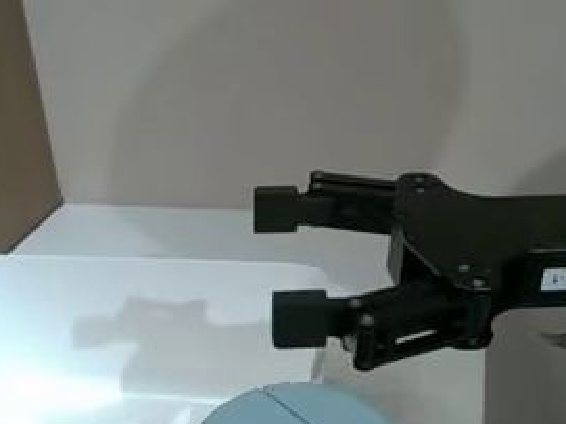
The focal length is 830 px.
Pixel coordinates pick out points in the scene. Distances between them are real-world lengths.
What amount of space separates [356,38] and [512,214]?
0.503 metres

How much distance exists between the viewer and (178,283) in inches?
23.21

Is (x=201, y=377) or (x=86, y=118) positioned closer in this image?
(x=201, y=377)

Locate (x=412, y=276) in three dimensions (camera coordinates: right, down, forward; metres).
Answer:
(0.047, 0.024, 0.301)

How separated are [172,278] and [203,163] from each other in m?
0.313

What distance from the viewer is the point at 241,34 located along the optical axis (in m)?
0.812

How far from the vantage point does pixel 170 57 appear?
840 millimetres

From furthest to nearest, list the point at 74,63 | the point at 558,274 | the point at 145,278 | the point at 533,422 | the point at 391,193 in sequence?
the point at 533,422
the point at 74,63
the point at 145,278
the point at 391,193
the point at 558,274

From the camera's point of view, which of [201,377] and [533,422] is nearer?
[201,377]

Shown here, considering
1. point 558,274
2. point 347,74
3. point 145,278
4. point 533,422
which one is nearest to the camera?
point 558,274

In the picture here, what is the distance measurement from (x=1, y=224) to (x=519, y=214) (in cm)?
65.1

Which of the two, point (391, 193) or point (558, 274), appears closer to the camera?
point (558, 274)

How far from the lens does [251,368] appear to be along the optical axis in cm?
60.9

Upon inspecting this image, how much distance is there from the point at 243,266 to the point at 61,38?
1.359 feet

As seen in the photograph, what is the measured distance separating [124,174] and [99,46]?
0.144 meters

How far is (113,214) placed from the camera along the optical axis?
91.8 centimetres

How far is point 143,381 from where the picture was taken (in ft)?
2.050

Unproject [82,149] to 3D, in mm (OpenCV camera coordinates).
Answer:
(-224, -70, 913)

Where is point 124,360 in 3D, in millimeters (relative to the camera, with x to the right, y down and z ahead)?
(-121, 113, 621)

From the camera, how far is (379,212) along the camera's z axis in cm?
33.7

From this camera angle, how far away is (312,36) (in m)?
0.797

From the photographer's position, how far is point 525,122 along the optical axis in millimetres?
790

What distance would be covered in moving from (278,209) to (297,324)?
8.0 cm
